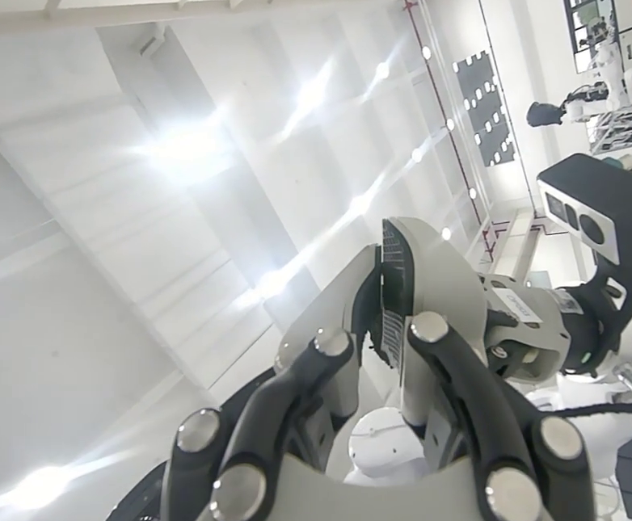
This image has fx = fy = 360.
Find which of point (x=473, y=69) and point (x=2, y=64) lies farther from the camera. point (x=473, y=69)
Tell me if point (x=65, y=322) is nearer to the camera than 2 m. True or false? false
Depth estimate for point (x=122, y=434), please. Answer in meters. 4.6 m
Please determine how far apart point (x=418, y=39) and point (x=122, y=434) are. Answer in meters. 9.1 m
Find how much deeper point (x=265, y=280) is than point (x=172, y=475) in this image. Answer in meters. 5.7 m
